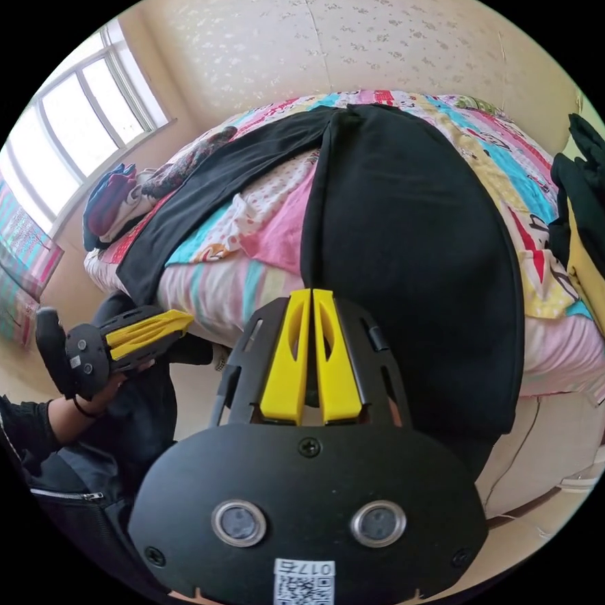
> How do the spot at (449, 299) and the spot at (419, 146) compare, which is closer to the camera? Format: JSON
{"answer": "spot at (449, 299)"}
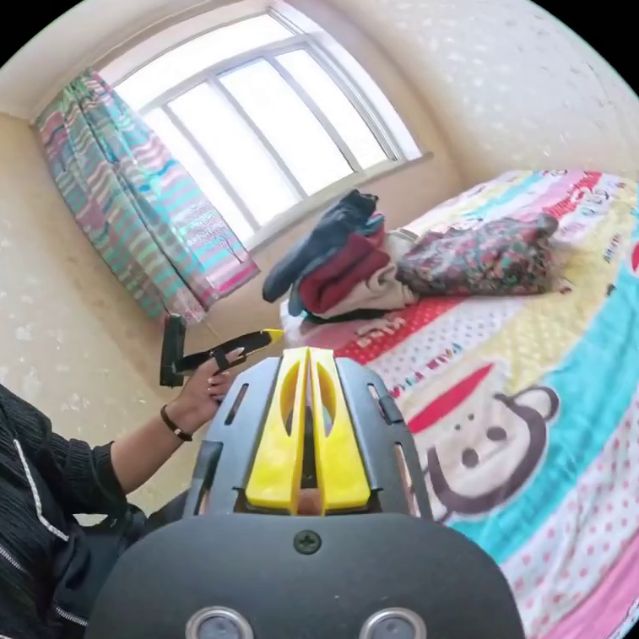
> How do the spot at (125, 222) and the spot at (430, 296) compare, which is closer to the camera? Format: JSON
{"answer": "spot at (430, 296)"}
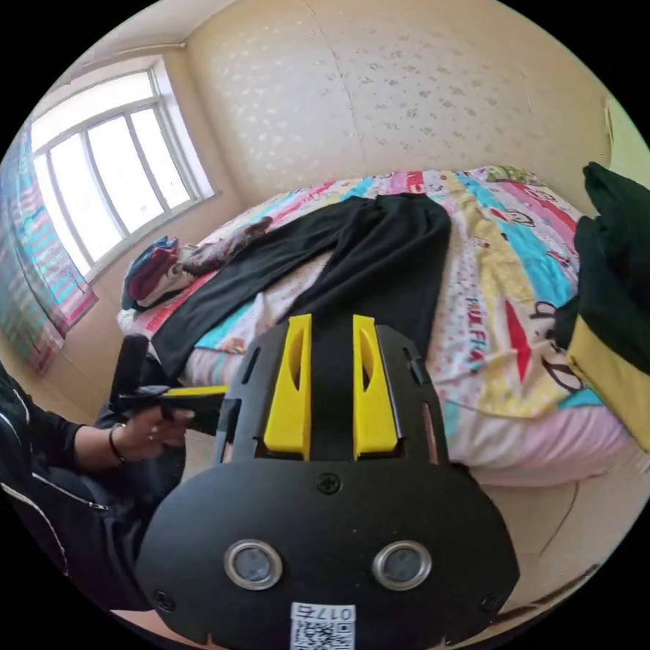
> How do the spot at (360, 285) and the spot at (299, 267) compare, which is closer to the camera? Format: JSON
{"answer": "spot at (360, 285)"}
